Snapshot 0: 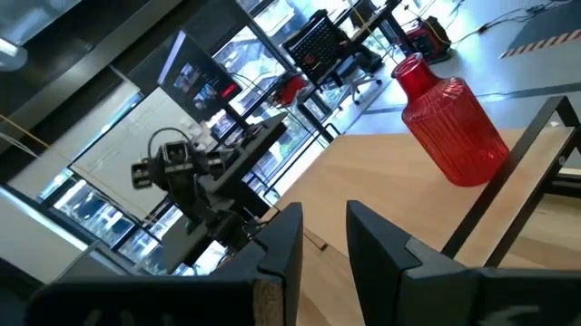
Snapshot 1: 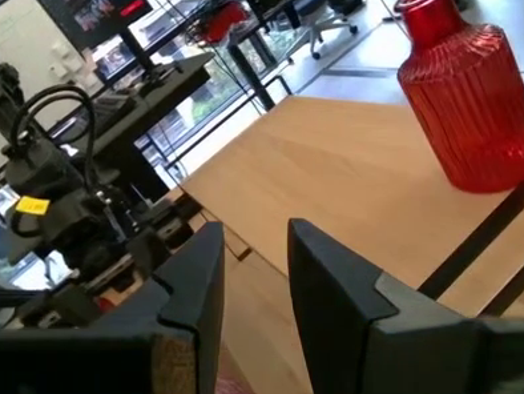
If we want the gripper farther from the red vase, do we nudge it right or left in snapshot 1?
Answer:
left
